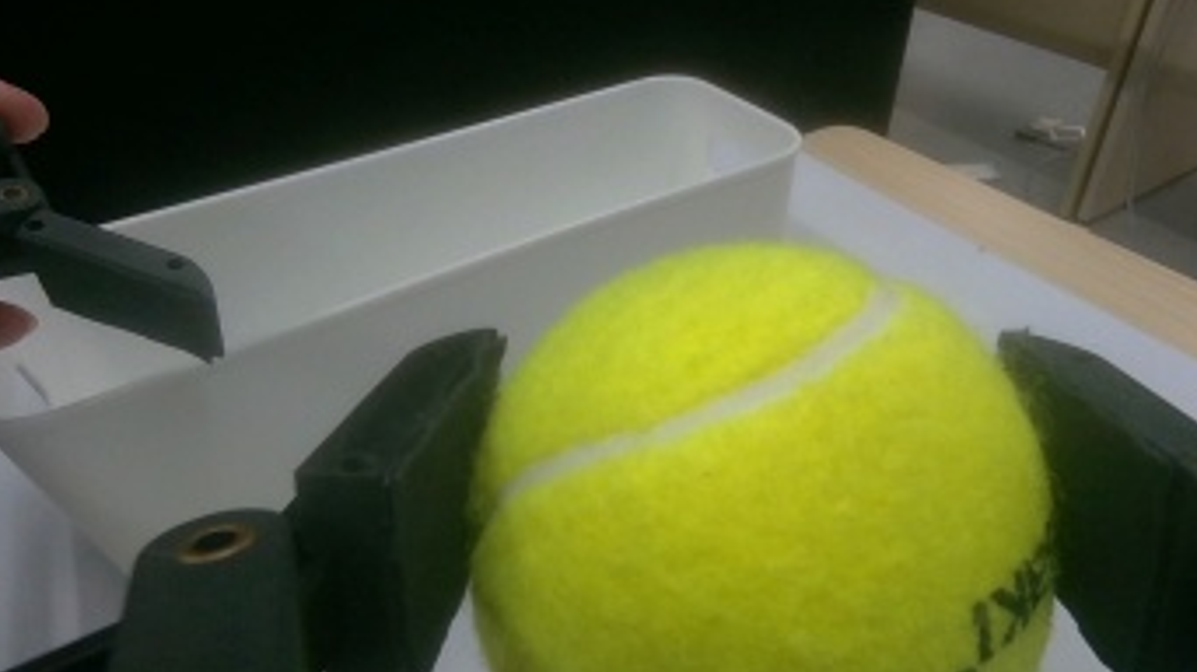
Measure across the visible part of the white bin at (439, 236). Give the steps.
True span ≈ 28.2 cm
Edges: (17, 461), (719, 88)
Span in pixels = √((719 − 17)² + (461 − 88)²) = 795 px
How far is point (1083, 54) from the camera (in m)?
1.59
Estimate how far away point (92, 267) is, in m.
0.15
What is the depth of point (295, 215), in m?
0.28
